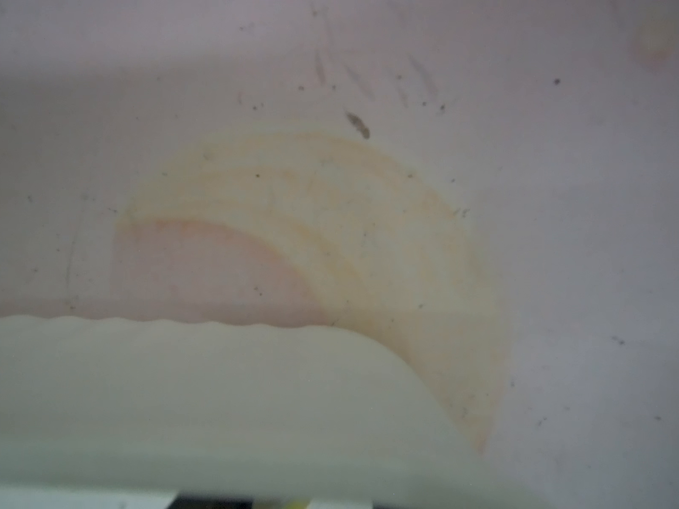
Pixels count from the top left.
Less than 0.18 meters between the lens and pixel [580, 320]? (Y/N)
Y.
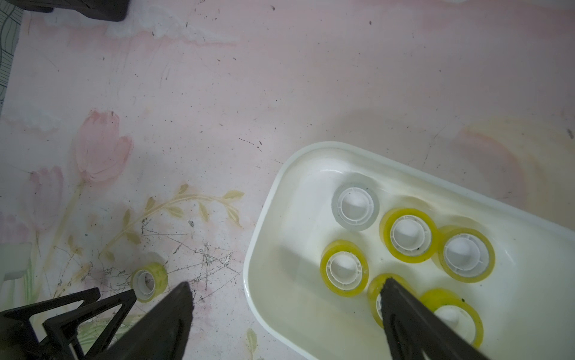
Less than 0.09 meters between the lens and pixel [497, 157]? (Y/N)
N.
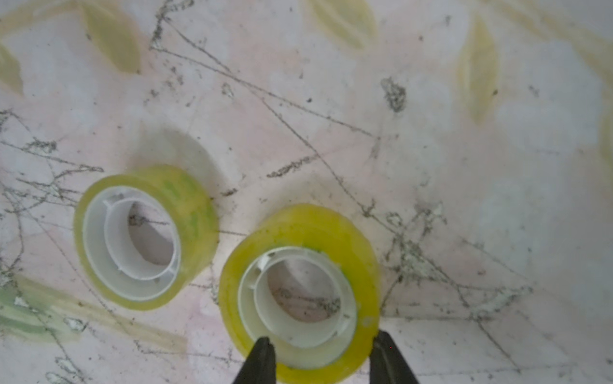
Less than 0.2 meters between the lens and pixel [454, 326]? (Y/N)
Y.
